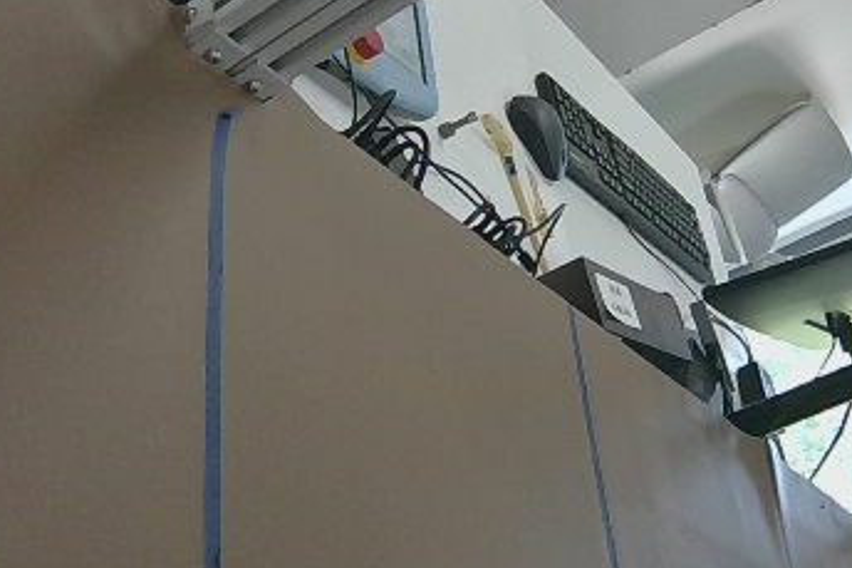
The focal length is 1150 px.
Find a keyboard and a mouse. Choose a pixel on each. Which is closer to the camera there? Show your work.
Keyboard: pixel (608, 169), depth ~ 148.1 cm
Mouse: pixel (528, 115), depth ~ 131.0 cm
Compare the depths: 131.0 < 148.1
Answer: mouse
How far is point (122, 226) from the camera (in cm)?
54.6
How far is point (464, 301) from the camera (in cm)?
81.1
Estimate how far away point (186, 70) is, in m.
0.64
